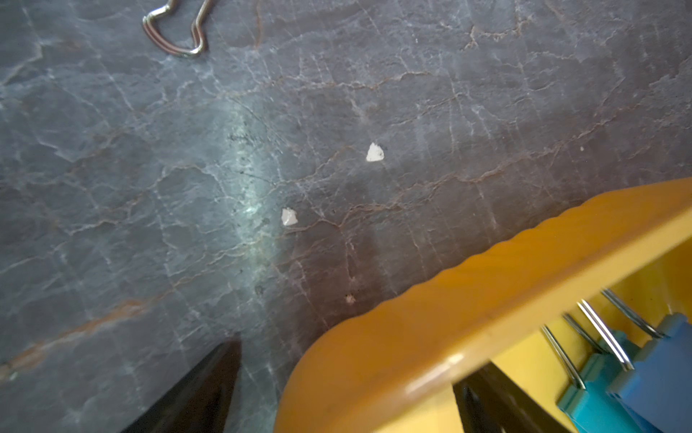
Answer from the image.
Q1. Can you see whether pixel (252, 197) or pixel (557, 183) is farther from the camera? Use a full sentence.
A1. In this photo, of pixel (252, 197) and pixel (557, 183), the more distant one is pixel (557, 183).

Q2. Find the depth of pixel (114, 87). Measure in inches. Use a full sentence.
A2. The range from the camera to pixel (114, 87) is 3.7 inches.

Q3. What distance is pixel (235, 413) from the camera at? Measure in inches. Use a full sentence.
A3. Along the camera's viewing axis, pixel (235, 413) is 3.9 inches out.

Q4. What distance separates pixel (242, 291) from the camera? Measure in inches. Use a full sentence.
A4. Pixel (242, 291) is at a depth of 4.0 inches.

